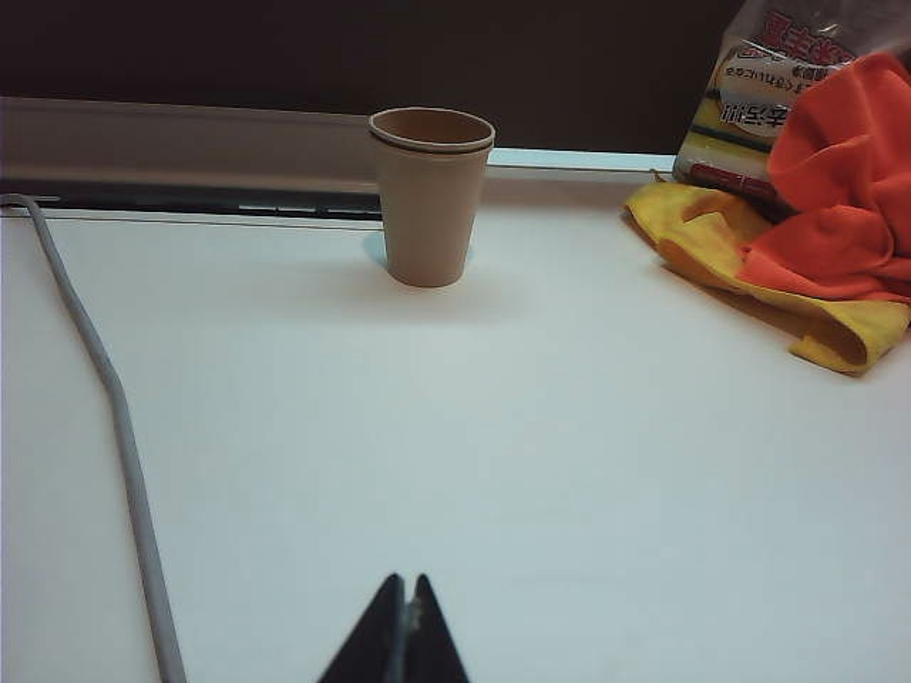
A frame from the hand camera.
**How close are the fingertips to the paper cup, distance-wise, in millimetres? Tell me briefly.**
Something like 319 millimeters.

